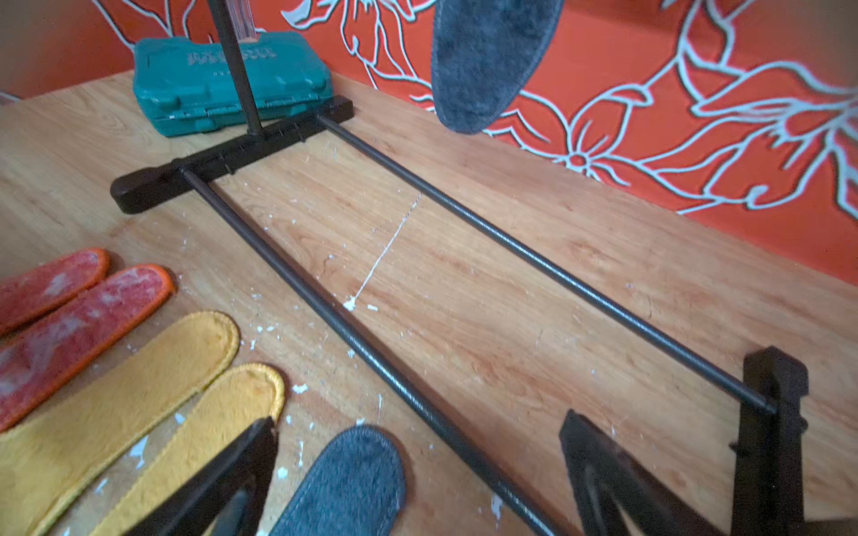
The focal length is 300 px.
- Is the mustard yellow insole located at (108,416) further left than the gripper is? Return a boolean.
= True
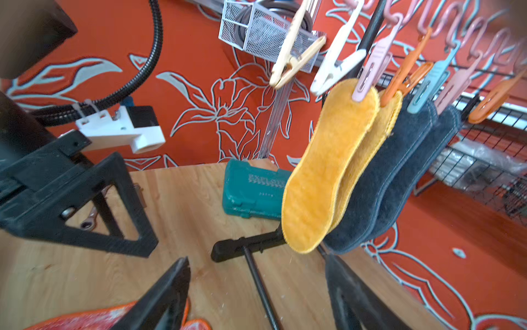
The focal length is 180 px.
- Is the insole located at (346,118) further left than the gripper is? Return a boolean.
= False
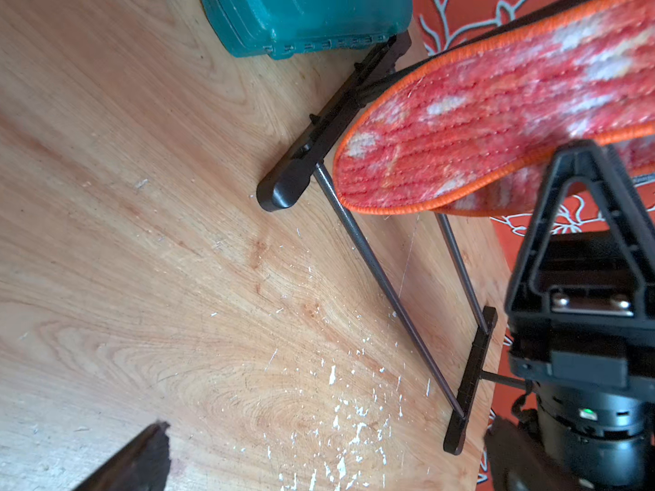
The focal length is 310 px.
- Is the mottled red-white insole further left than the gripper is? Return a boolean.
= False
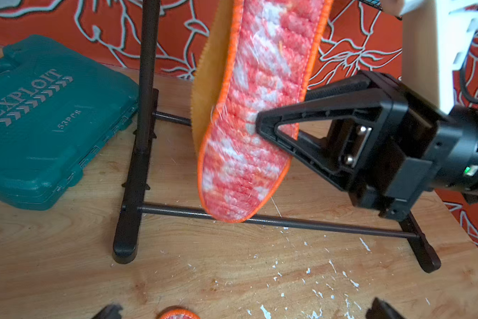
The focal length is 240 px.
- Is the green tool case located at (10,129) further left than the gripper is? Return a boolean.
= True
